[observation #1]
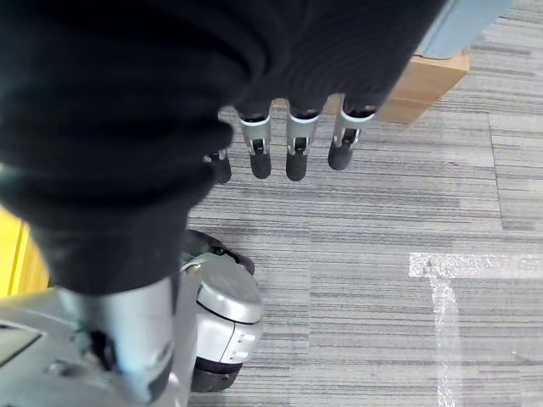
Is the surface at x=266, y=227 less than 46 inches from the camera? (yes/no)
yes
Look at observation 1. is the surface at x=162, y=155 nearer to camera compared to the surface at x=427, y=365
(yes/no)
yes
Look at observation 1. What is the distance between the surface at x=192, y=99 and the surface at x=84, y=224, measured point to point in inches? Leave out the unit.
2.3
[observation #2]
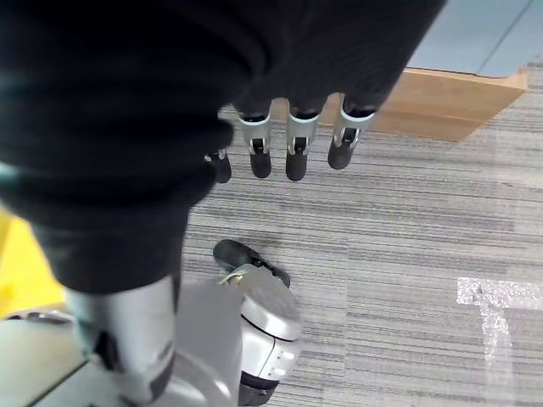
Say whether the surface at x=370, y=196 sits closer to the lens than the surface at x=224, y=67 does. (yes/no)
no
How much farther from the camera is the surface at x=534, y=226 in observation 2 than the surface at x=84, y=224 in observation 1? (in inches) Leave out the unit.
19.8
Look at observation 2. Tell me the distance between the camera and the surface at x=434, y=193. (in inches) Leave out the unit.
24.3
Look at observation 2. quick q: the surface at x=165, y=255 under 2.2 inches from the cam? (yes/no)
no
